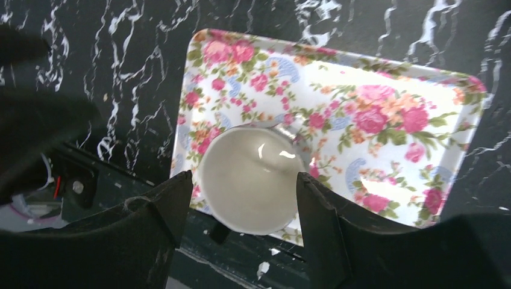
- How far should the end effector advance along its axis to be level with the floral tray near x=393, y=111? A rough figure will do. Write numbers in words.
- One hundred eleven millimetres.
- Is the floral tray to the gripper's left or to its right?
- Right.
